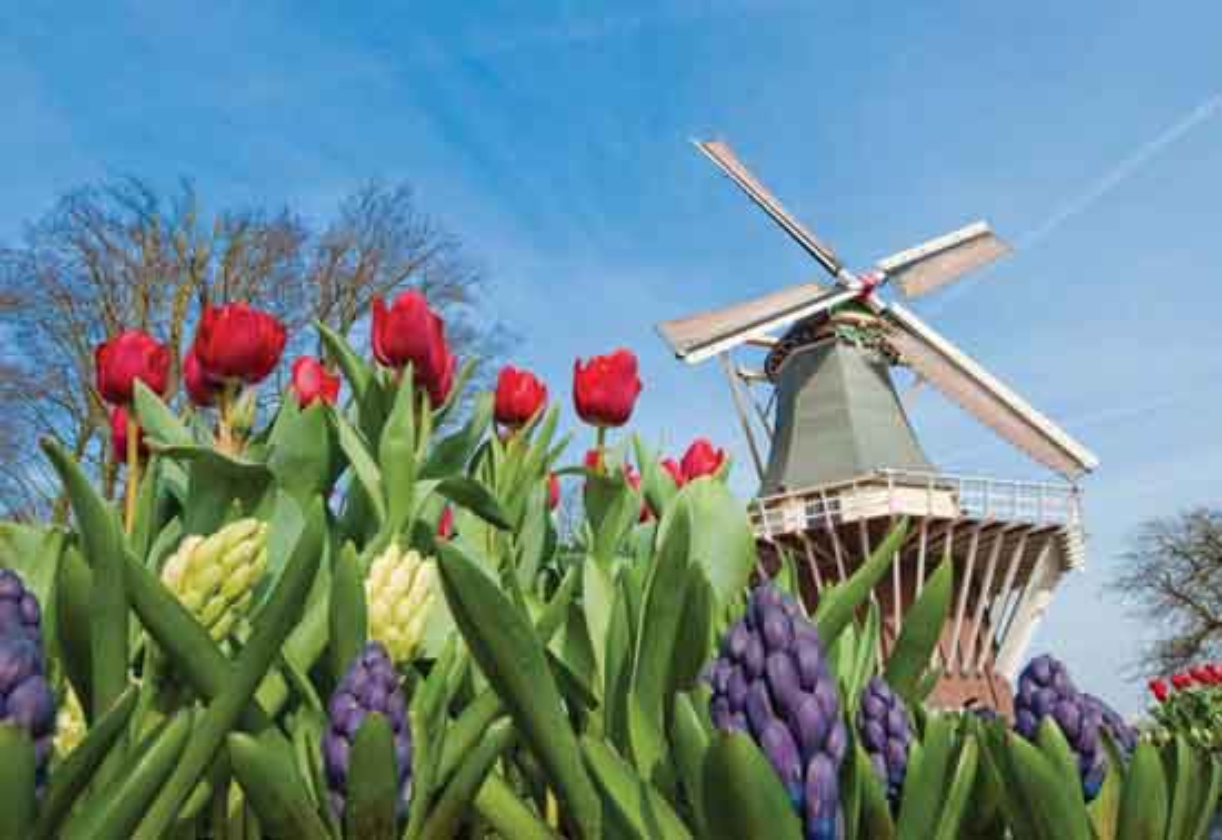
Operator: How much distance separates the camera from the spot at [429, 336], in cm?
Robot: I'd say 112.9 centimetres.
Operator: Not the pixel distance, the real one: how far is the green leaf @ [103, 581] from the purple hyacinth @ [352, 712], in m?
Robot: About 0.183 metres.
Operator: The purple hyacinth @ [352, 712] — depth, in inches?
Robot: Approximately 39.2 inches.
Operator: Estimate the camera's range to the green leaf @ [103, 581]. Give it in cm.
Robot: Roughly 100.3 centimetres from the viewpoint.
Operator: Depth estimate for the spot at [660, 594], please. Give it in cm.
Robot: Its depth is about 101.1 centimetres.
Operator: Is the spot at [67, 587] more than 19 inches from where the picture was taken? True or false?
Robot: true
